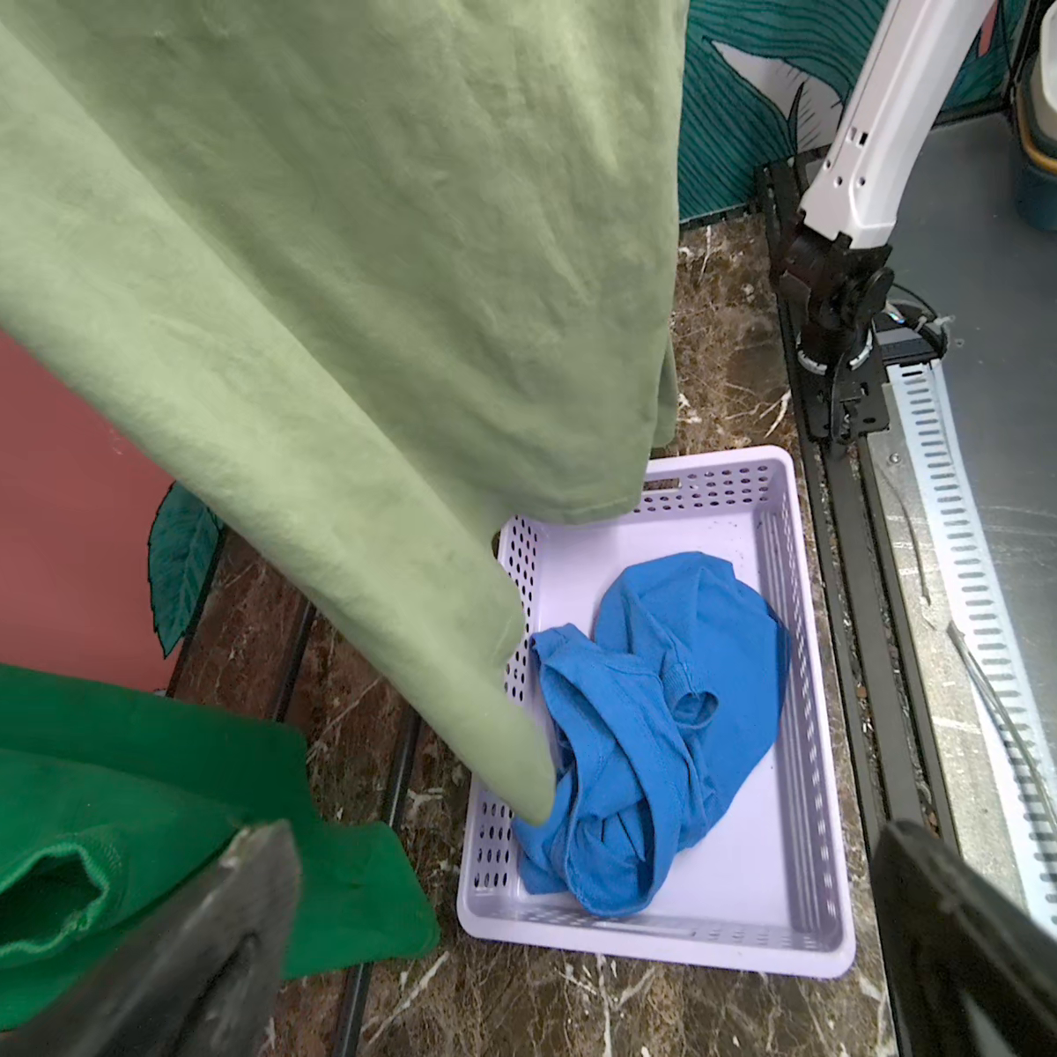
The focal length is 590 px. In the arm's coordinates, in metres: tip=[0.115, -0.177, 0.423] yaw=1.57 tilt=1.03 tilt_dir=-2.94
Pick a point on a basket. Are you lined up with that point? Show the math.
Basket: pixel (753, 900)
Going straight down, the gripper lands at: (762, 874)
Gap right in the image ≈ -0.009 m
Gap up in the image ≈ -0.016 m
Image right, in the arm's axes = (cos(yaw), sin(yaw)) = (cos(1.57), sin(1.57)) = (0.001, 1.000)
Image up, in the arm's axes = (-sin(yaw), cos(yaw)) = (-1.000, 0.001)
Move = gap right × image right + gap up × image up = -0.009 × (0.001, 1.000) + (-0.016) × (-1.000, 0.001) = (0.016, -0.009) m
New position = tip + move = (0.115, -0.177) + (0.016, -0.009) = (0.131, -0.186) m
Distance to move = √(0.016² + (-0.009)²) = 0.018 m
Lined up (within 0.02 m)? 0.018 < 0.02, so yes
